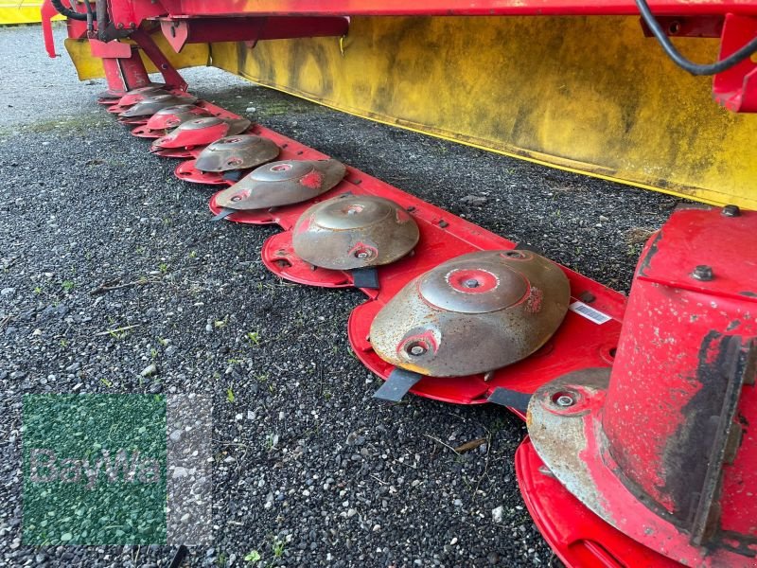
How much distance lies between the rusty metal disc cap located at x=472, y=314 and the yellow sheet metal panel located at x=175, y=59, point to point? Around 279.9cm.
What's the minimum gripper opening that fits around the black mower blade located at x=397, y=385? I'd put it at 4.5cm.
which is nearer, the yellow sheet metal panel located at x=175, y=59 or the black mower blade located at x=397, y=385 Should be the black mower blade.
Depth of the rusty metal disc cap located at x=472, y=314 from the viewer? Around 136.8cm.
